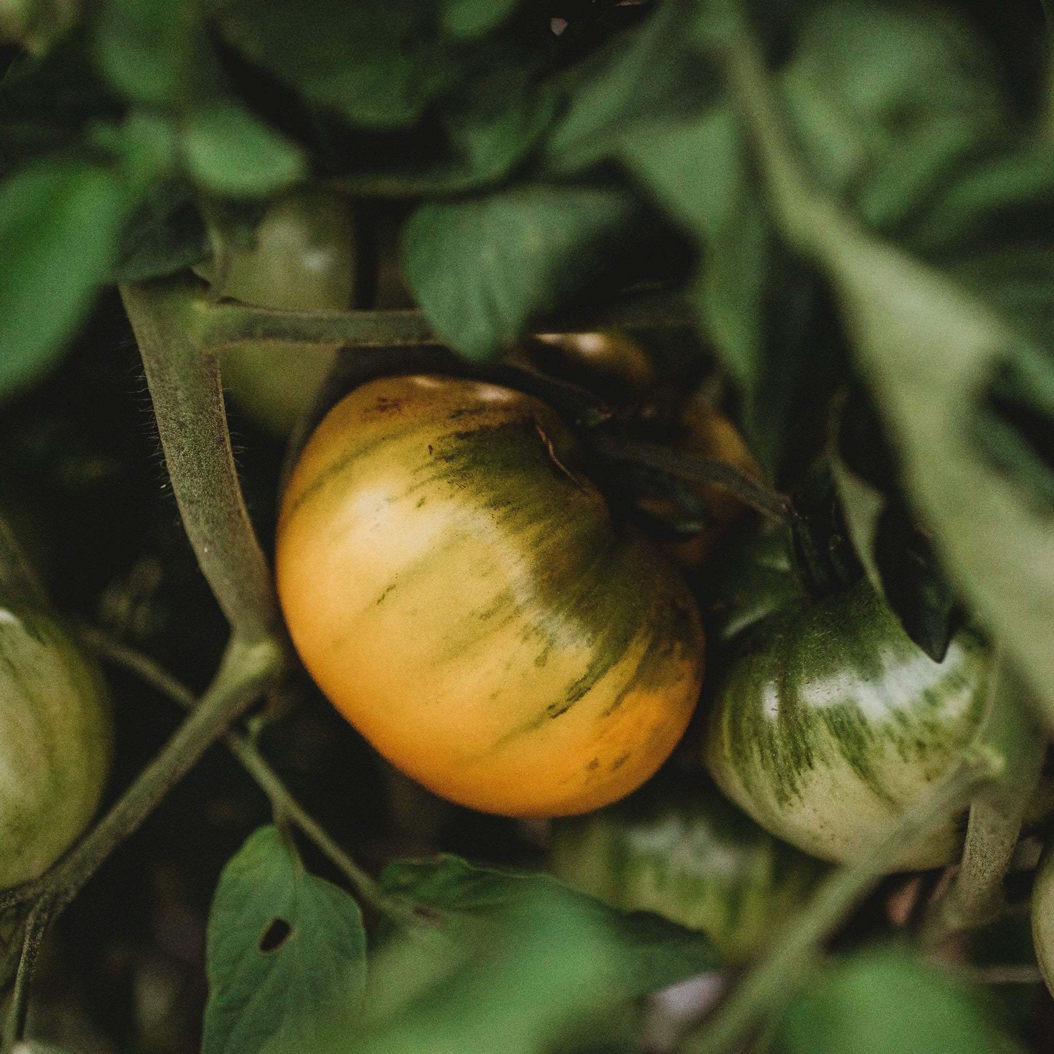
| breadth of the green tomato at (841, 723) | 0.049 meters |
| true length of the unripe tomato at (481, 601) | 0.084 meters |
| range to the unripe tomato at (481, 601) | 0.230 meters |
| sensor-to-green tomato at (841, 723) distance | 0.238 meters |
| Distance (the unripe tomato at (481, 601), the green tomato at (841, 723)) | 0.066 meters |
